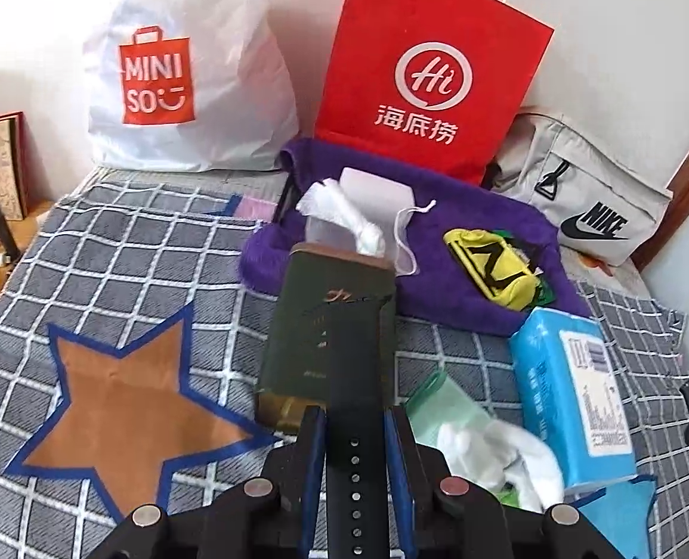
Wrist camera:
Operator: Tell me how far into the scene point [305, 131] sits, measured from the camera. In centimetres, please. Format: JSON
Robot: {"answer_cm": 45.6}
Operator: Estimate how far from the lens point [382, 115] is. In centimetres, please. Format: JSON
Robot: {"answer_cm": 40.1}
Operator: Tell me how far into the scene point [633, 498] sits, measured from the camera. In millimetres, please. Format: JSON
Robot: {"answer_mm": 229}
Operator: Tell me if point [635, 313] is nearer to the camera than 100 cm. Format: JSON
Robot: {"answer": true}
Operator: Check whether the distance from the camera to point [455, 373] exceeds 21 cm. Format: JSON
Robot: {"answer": true}
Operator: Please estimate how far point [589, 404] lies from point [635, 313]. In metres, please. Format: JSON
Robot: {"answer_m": 0.345}
